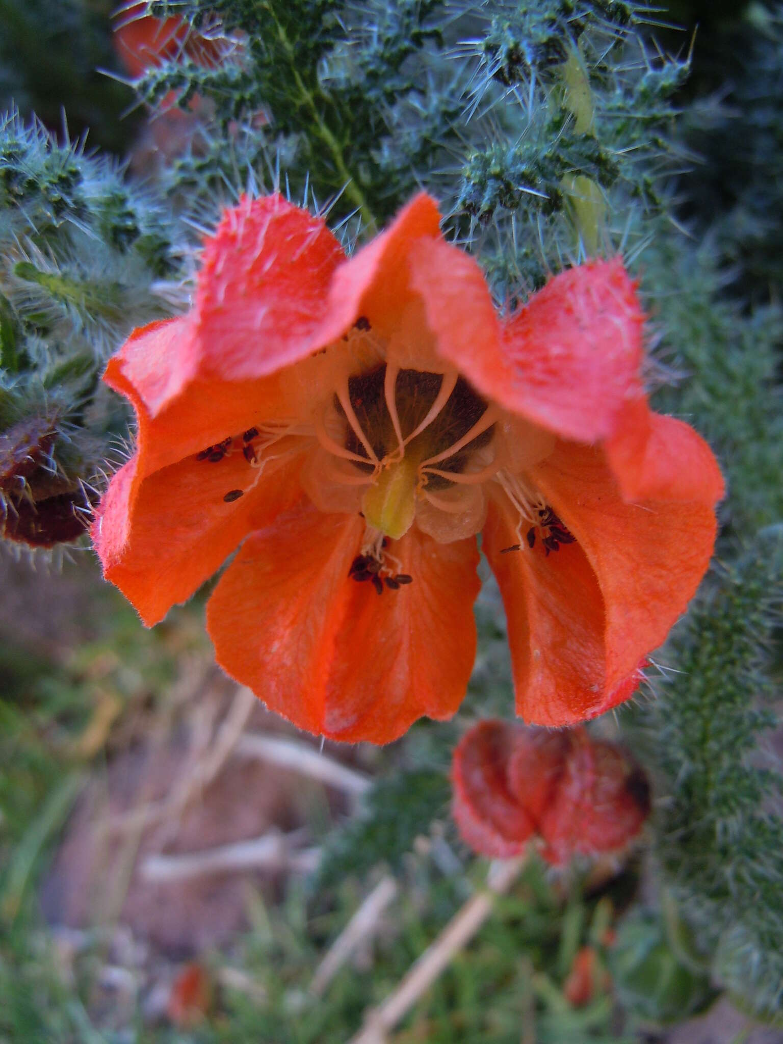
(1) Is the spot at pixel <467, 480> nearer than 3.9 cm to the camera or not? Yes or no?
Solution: No
